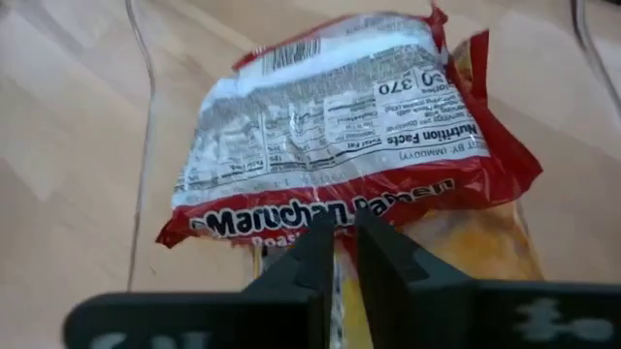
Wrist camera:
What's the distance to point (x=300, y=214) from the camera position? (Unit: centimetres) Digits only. 12.0
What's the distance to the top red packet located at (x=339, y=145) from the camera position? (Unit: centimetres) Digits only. 12.2
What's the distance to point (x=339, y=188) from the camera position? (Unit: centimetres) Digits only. 11.9
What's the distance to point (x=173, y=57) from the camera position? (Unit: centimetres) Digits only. 24.7
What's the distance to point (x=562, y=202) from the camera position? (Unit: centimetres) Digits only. 17.2
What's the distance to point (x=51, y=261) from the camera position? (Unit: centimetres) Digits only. 20.7
